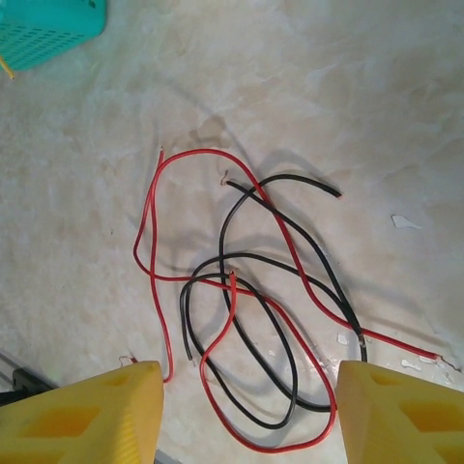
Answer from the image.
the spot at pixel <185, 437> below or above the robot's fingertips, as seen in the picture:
Below.
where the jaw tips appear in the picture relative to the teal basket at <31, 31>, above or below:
Below.
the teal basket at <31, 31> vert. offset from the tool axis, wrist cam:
Up: 0.09 m.
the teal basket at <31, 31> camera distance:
0.34 m.
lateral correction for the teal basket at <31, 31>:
Left.
